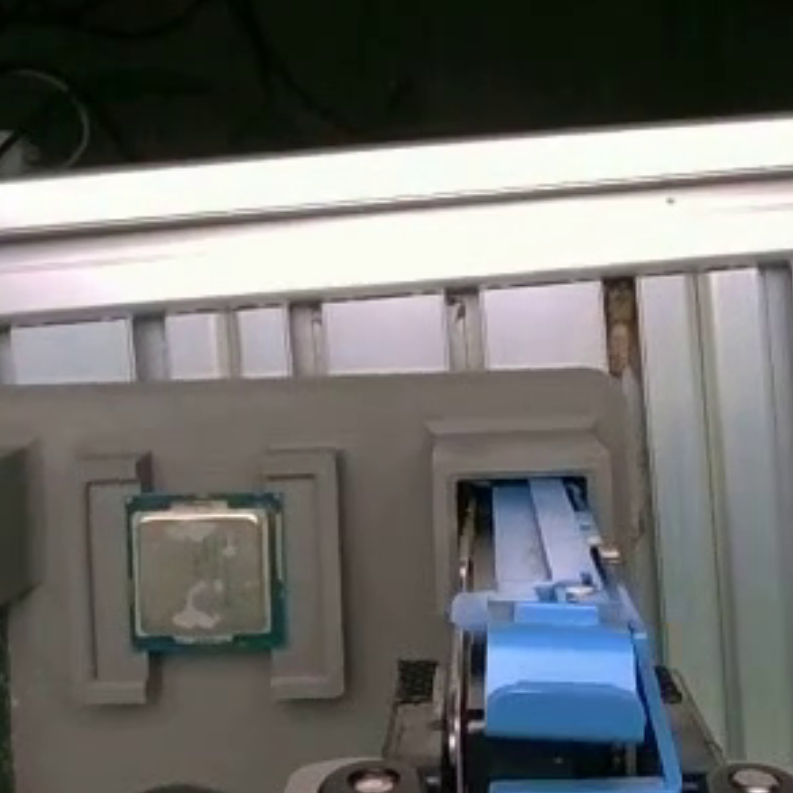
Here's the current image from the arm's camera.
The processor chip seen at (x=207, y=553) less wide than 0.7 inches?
no

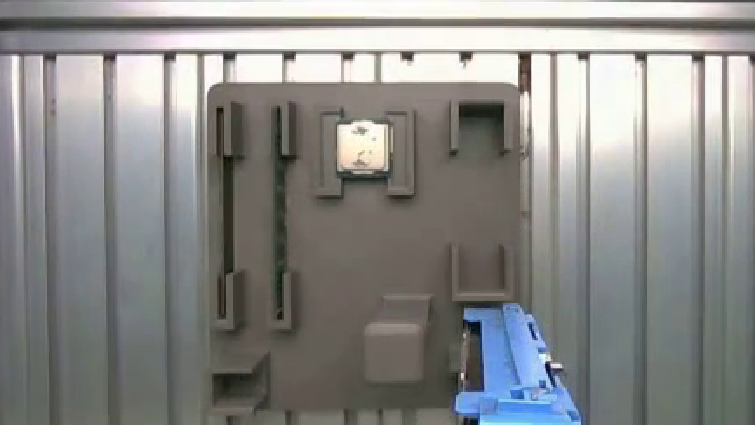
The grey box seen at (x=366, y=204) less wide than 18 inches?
yes

